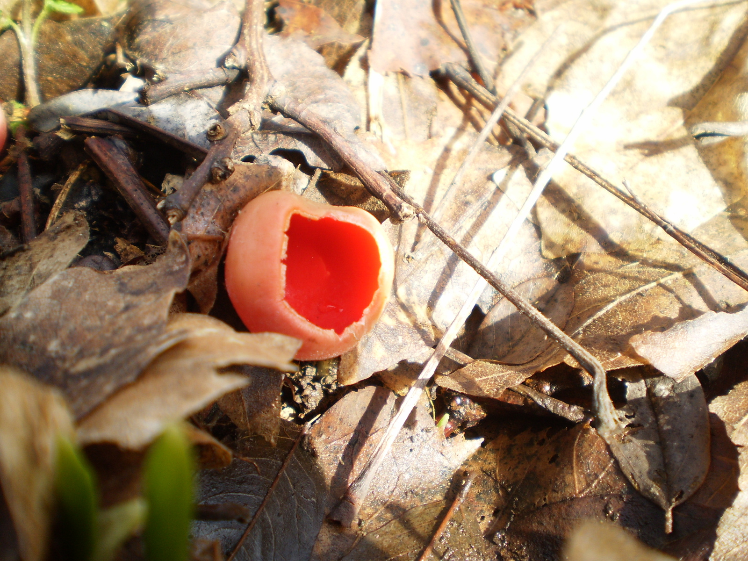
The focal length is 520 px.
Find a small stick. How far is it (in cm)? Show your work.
Location: (345, 154)
Edges: (276, 97), (411, 217)
Span in pixels = sqrt((411 - 276)^2 + (217 - 97)^2) = 181 px
Physical span: about 3.4 cm
Distance from the camera = focal length * physical span / span in pixels = 520 * 3.4 / 181 = 9.8 cm
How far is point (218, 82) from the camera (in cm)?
10.4
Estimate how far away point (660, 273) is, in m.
0.106
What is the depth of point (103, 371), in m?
0.064
